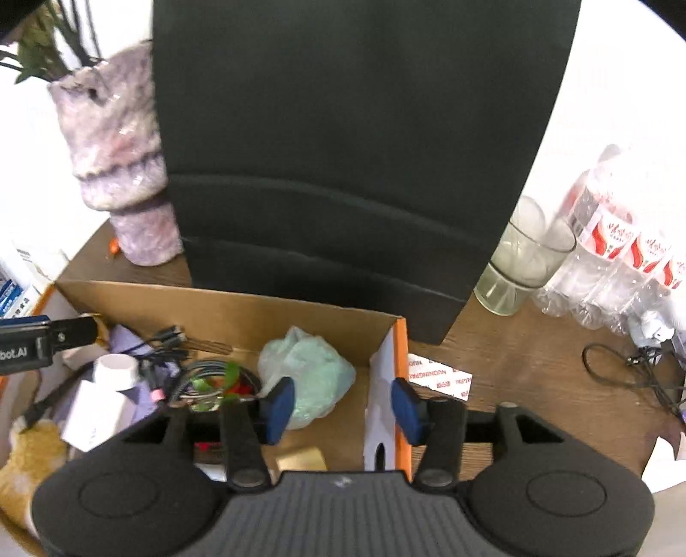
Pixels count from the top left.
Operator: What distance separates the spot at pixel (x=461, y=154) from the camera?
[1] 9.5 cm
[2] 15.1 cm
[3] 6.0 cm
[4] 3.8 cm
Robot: 2
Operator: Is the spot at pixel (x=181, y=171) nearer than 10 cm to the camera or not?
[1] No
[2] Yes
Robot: 1
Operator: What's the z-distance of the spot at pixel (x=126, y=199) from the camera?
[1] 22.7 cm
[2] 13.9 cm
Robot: 1
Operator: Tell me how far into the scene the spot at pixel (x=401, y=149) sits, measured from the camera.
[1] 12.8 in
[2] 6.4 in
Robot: 2
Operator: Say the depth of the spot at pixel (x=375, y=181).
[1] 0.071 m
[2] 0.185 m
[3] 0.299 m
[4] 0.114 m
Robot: 2
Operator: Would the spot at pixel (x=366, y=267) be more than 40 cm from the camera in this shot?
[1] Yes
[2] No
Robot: 2
